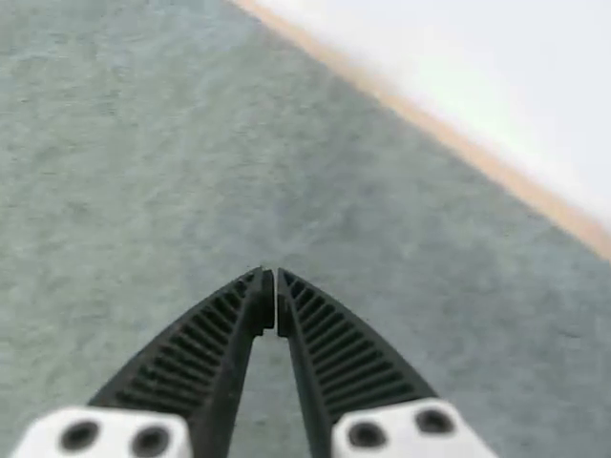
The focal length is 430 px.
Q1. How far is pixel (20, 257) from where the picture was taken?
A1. The camera is 21.8 centimetres from pixel (20, 257).

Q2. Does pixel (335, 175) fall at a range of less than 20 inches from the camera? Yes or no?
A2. Yes

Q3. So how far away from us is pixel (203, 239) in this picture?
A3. Close to 22.6 centimetres.

